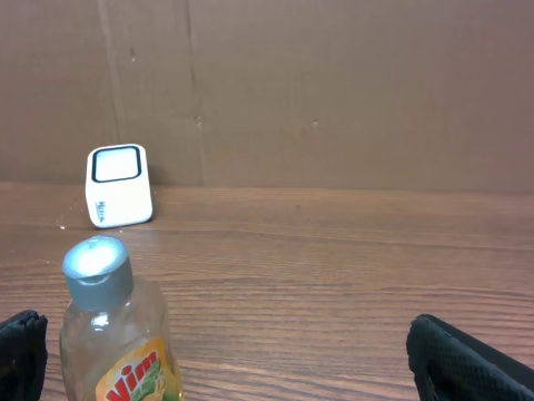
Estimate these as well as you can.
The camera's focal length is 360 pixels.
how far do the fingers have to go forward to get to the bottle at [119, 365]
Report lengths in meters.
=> 0.058 m
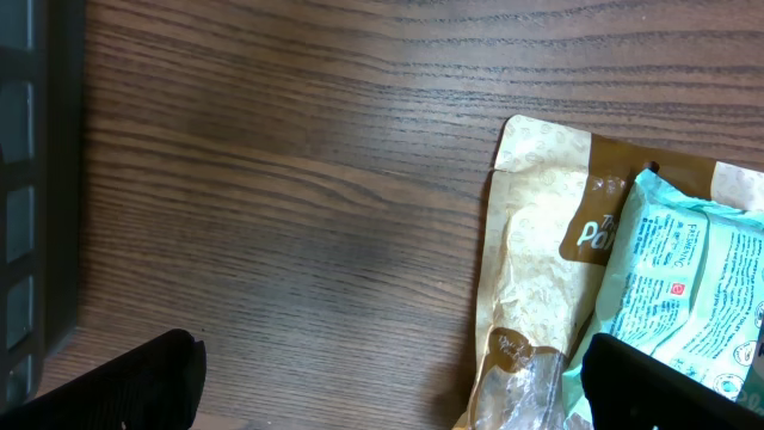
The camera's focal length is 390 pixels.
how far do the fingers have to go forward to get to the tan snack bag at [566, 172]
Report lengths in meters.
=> 0.107 m
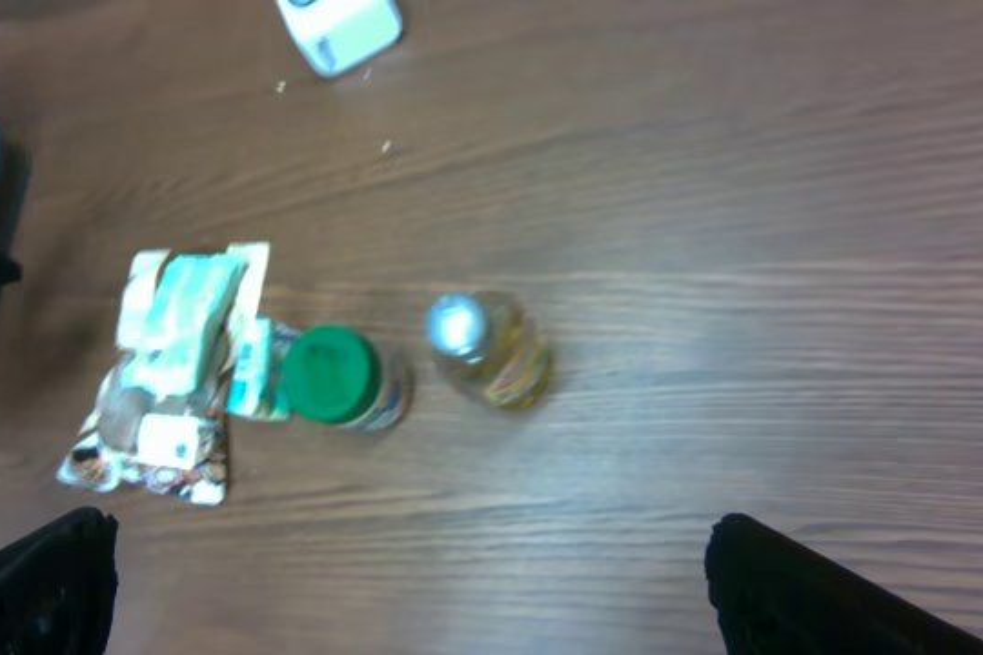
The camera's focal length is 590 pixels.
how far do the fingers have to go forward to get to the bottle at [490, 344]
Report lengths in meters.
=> 0.198 m
